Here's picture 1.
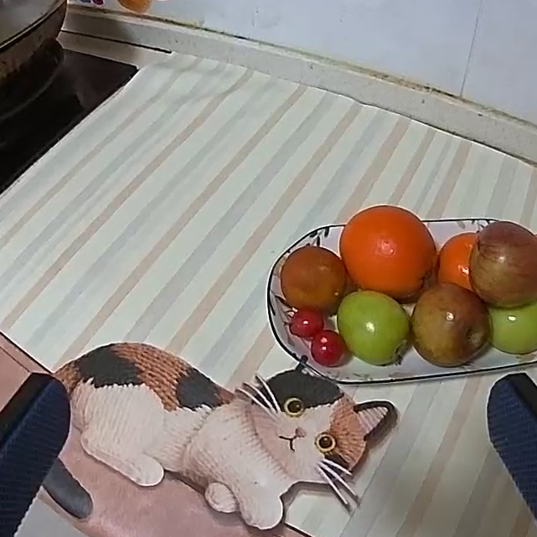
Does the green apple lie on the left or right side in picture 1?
right
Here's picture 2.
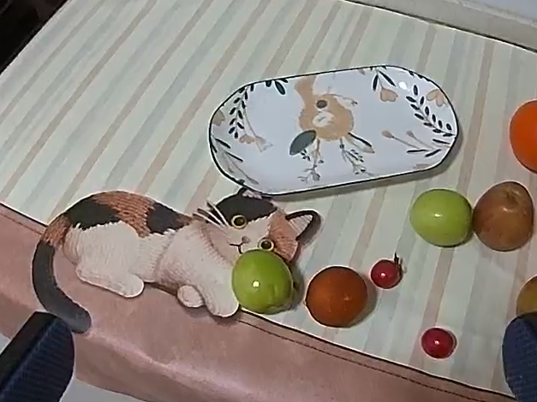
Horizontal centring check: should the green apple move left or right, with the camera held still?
left
